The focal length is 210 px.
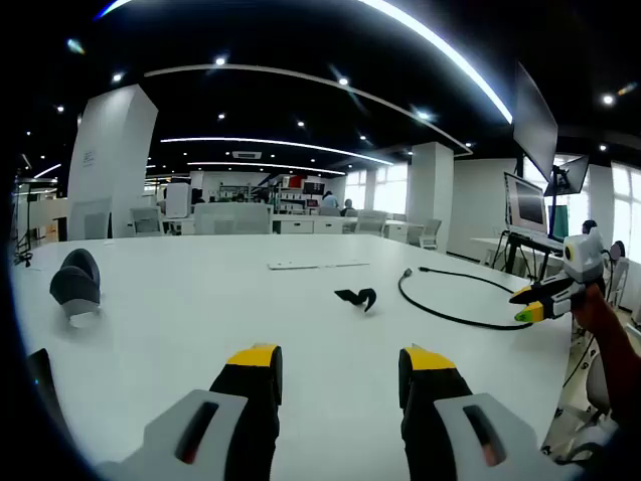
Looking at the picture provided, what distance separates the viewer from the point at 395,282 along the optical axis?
47.4cm

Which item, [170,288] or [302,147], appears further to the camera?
[302,147]

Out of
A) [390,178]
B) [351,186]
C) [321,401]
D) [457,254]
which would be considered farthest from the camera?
[351,186]

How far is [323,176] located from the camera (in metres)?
6.402

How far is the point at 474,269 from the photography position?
1.987ft

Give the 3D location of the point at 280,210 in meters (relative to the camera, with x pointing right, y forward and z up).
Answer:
(-1.111, 5.746, 0.817)

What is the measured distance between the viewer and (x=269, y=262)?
0.587 m

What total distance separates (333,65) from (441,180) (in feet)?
10.537

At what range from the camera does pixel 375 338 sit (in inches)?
9.79

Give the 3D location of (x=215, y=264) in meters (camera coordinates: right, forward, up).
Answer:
(-0.286, 0.526, -0.062)

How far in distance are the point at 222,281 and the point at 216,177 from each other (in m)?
6.373

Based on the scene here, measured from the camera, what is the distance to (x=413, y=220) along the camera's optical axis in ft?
14.584

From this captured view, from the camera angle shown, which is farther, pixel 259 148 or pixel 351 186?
pixel 351 186

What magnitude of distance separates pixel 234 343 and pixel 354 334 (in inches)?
6.08

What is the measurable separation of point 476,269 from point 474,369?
1.944 ft

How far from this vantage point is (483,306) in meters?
0.318

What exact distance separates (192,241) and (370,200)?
237.31 inches

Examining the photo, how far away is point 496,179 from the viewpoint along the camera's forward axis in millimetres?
3575

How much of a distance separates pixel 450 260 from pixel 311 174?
6005 millimetres

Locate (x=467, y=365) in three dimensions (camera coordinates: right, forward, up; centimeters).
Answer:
(16.9, 17.0, -14.6)

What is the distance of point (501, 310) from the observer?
0.290m

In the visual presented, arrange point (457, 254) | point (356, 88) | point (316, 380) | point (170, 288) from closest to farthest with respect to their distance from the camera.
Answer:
point (316, 380), point (170, 288), point (356, 88), point (457, 254)

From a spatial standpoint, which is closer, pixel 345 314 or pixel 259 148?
pixel 345 314
